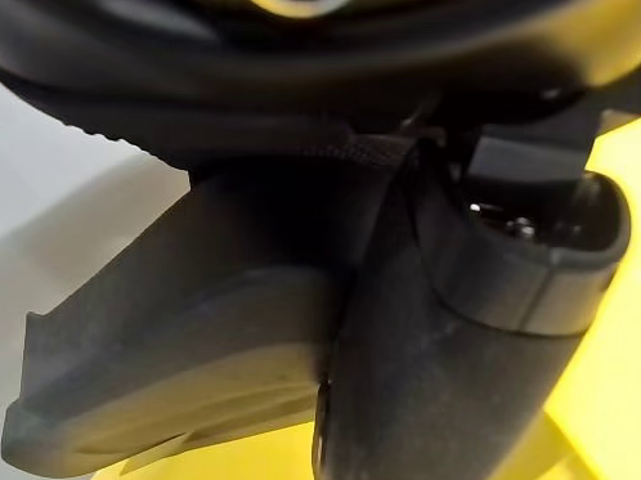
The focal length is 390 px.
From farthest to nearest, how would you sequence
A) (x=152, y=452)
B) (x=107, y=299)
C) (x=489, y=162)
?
(x=152, y=452)
(x=107, y=299)
(x=489, y=162)

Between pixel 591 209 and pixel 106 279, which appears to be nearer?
pixel 591 209

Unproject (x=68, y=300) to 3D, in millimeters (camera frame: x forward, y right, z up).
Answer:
(108, -72, -18)

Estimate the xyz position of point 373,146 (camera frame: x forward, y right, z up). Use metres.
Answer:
(0.070, 0.009, 0.016)

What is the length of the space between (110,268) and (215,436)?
68 millimetres

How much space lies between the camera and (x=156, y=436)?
11.7 centimetres

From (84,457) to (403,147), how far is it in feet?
0.424

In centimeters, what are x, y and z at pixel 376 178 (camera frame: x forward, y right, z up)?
(8.0, 1.1, 1.2)

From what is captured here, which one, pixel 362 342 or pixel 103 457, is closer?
pixel 362 342

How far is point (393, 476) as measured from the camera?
82mm

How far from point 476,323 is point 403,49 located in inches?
1.67

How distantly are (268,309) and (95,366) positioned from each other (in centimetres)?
4.8

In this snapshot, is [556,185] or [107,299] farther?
[107,299]

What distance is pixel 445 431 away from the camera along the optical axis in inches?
2.94

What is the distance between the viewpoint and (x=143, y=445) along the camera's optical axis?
4.75 inches

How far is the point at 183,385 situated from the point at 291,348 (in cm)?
3.1

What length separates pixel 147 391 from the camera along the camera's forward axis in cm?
9.7

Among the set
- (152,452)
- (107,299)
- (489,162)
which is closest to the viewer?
(489,162)

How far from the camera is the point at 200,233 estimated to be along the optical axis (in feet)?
0.273

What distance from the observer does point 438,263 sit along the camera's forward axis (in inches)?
2.45

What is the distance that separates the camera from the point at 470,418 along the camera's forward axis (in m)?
0.073

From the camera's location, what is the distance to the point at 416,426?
0.075m

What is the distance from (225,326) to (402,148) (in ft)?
0.172
